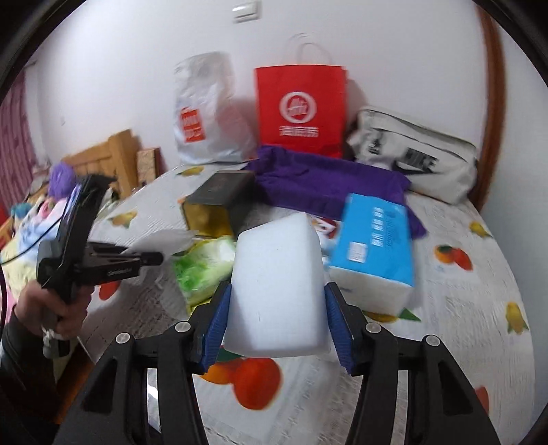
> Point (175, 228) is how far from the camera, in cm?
around 33.4 centimeters
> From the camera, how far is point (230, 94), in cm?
around 46.7 centimeters
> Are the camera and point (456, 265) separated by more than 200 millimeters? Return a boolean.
true
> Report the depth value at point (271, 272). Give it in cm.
around 11.3 centimeters
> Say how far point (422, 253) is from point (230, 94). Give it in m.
around 0.568 meters
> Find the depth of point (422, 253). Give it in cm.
around 26.4 centimeters
